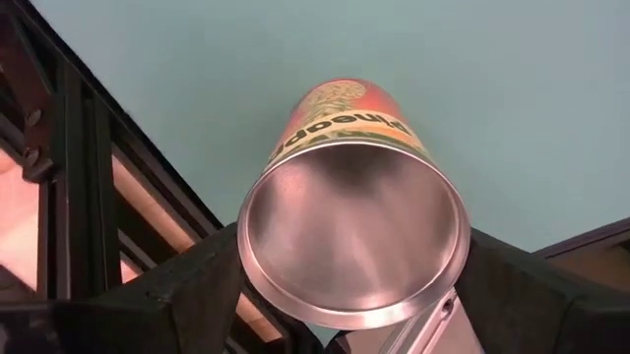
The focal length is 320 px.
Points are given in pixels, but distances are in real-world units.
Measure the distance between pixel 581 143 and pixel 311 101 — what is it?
154 mm

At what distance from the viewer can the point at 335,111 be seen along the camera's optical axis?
0.10m

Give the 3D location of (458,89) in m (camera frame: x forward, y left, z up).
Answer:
(0.164, -0.073, 0.047)

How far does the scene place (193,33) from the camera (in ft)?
0.52

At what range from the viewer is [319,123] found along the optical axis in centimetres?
9.6

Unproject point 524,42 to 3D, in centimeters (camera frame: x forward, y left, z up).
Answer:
(15.2, -10.0, 6.6)

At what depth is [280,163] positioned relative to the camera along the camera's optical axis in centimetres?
8.2

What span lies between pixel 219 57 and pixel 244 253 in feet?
0.37

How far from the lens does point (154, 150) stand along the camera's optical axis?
0.18 m

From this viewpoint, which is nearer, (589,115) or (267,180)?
(267,180)

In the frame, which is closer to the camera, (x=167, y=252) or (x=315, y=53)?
(x=315, y=53)

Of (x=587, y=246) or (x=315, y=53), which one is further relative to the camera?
(x=587, y=246)

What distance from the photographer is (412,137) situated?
10.0cm

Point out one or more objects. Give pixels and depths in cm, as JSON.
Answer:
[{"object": "pineapple-label can", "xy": [354, 246], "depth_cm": 9.9}]

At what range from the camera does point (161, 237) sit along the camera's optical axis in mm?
214

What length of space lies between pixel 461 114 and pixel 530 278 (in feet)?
0.40

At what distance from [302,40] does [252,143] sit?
62 mm

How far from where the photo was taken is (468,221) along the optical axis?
87 mm
